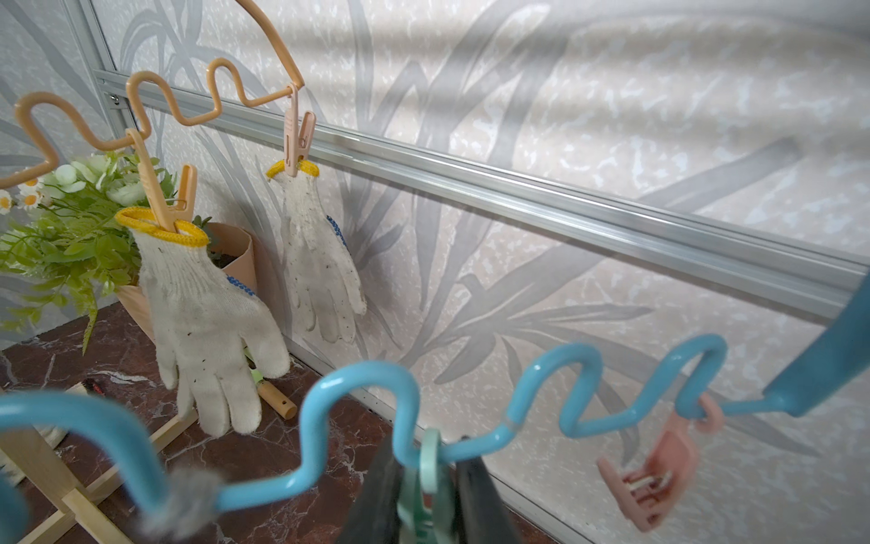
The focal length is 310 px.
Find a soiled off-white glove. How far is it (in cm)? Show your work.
Pixel: (210, 318)
Edges: (153, 330), (259, 300)
Size in pixels = sqrt((259 - 153)^2 + (330 - 300)^2) = 110 px
Real size ≈ 9.4 cm
Depth = focal length * real size / size in pixels = 310 * 9.4 / 110 = 26.5 cm
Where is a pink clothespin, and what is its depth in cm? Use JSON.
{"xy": [297, 137], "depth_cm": 30.0}
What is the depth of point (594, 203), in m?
0.220
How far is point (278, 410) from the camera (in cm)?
47.3
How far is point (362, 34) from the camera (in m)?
0.302
